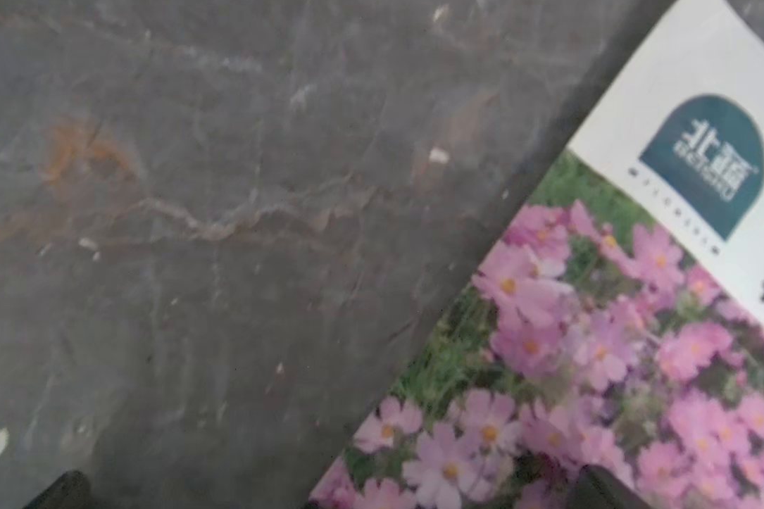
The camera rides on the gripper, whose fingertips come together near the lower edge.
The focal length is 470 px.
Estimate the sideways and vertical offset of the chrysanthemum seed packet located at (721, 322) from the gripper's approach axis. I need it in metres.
Right 0.086 metres, up 0.026 metres
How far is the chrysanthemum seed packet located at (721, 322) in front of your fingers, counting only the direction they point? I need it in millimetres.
21 millimetres
